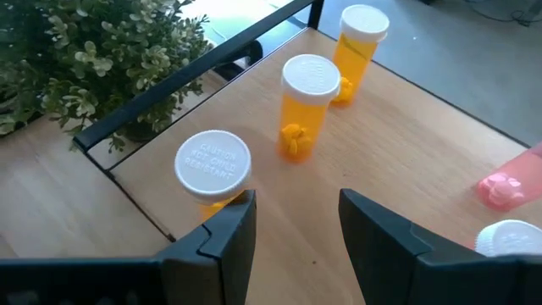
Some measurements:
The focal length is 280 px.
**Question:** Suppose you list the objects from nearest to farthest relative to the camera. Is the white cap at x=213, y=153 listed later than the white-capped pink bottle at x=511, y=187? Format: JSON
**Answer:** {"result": "no"}

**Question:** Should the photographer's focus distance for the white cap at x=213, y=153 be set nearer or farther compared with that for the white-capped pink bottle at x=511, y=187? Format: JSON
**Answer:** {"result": "nearer"}

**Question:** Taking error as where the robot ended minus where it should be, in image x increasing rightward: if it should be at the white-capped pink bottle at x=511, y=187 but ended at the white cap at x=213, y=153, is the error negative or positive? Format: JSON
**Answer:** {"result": "negative"}

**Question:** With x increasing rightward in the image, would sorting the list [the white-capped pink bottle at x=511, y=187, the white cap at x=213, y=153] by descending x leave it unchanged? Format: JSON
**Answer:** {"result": "yes"}

